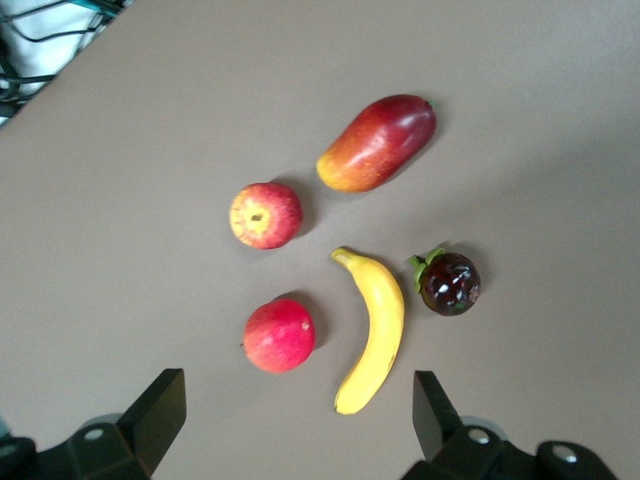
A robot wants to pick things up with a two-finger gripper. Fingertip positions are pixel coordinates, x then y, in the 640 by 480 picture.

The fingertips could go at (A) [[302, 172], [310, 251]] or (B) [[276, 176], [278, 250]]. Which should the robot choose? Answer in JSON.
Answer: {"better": "B", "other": "slips"}

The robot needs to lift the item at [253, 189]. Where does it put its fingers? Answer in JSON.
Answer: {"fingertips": [[256, 172], [285, 254]]}

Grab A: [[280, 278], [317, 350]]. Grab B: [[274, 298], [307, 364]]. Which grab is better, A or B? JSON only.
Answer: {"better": "B", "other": "slips"}

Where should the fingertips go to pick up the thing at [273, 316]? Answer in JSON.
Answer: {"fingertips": [[249, 308], [312, 360]]}

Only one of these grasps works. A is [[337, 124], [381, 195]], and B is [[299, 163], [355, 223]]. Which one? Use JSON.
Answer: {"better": "A", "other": "slips"}

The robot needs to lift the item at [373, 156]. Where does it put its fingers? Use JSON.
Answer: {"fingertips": [[346, 113], [405, 178]]}

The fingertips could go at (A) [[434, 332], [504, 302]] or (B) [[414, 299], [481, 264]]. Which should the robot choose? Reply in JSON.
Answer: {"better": "B", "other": "misses"}

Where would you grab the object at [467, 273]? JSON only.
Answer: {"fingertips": [[404, 287], [488, 270]]}

